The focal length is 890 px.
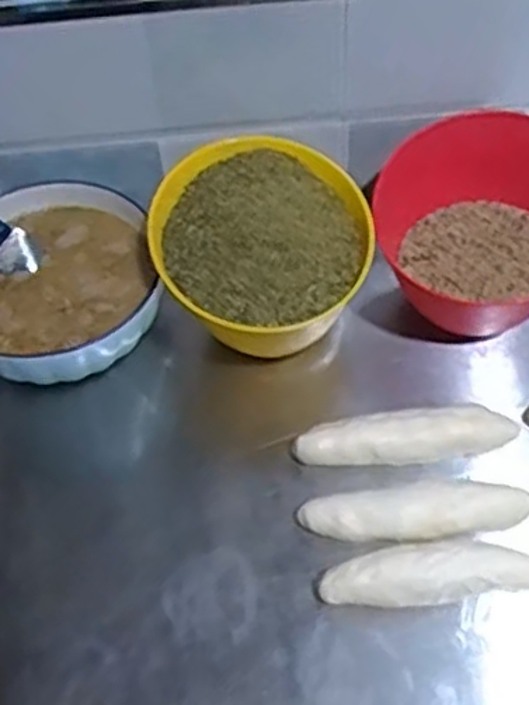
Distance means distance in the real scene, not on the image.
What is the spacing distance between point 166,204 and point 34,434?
220mm

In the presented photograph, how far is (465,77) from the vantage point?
70.3 centimetres

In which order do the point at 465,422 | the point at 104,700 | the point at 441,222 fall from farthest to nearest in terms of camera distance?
the point at 441,222
the point at 465,422
the point at 104,700

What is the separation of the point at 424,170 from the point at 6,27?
0.334 meters

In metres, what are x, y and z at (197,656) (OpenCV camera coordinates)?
(-0.044, 0.199, 0.582)

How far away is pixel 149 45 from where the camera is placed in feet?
2.254

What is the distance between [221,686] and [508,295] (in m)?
0.350

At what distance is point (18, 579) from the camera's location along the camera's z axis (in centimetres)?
63.5

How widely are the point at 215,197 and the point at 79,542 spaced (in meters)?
0.270

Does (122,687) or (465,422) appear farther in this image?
(465,422)

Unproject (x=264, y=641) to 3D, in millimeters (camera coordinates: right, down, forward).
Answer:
(0, 189, 584)

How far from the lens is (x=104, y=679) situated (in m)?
0.577

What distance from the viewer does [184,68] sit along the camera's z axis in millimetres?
710

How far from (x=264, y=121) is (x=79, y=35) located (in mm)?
163

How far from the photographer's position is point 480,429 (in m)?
0.651

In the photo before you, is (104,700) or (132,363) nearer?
(104,700)

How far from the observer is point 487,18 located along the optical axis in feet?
2.157

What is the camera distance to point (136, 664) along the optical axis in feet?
1.906

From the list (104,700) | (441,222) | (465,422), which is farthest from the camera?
(441,222)

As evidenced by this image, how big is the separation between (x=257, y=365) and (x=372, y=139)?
0.211m

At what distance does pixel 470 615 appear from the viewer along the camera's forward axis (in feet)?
1.939

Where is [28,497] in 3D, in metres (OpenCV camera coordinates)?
(-0.187, 0.115, 0.699)
